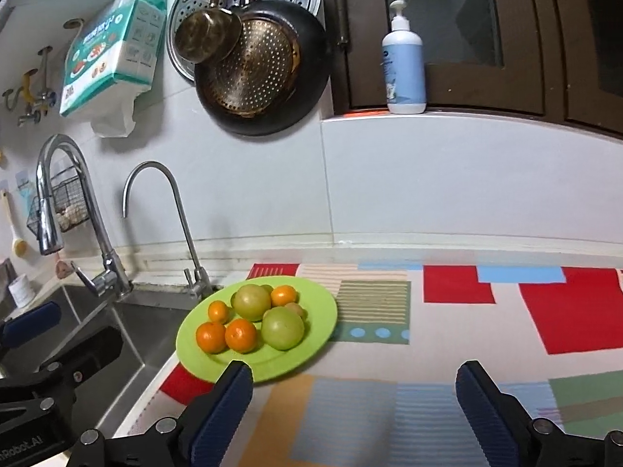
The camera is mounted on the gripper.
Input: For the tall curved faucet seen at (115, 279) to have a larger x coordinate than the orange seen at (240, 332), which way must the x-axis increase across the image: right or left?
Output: left
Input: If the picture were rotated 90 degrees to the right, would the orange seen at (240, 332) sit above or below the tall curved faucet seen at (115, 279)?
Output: below
